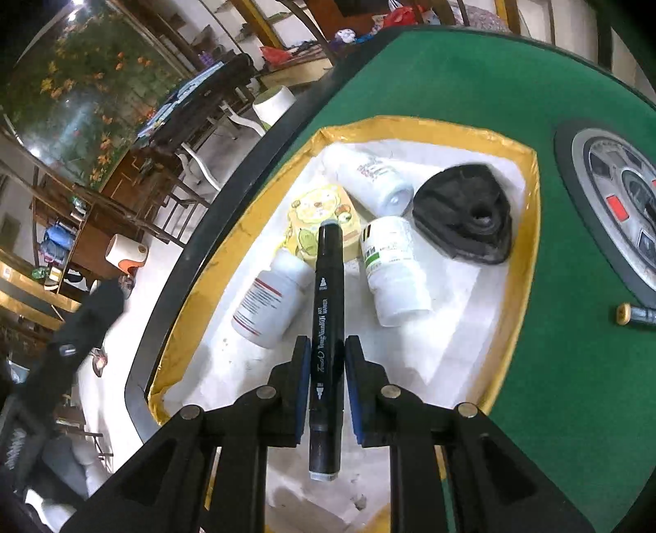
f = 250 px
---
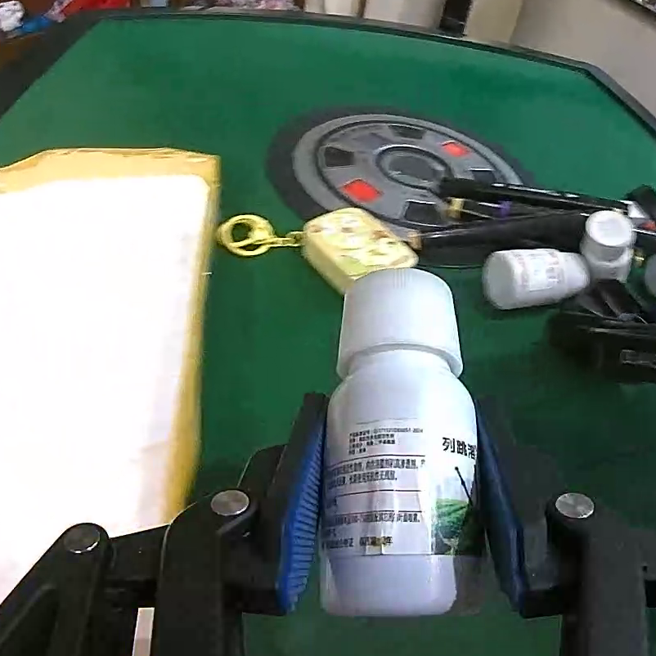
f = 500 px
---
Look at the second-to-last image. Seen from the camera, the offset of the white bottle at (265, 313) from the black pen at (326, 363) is 37 millimetres left, 17 millimetres up and 39 millimetres forward.
